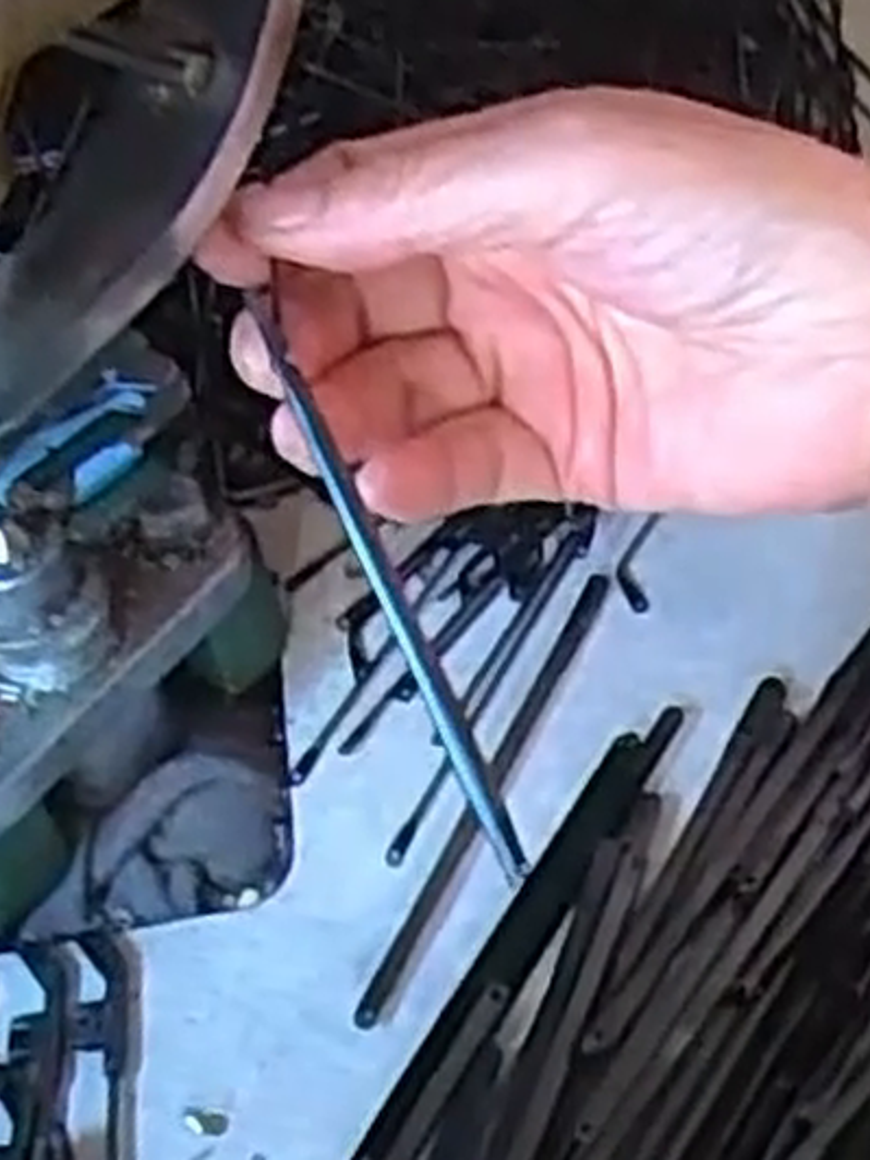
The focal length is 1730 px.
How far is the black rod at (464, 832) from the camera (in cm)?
30.7
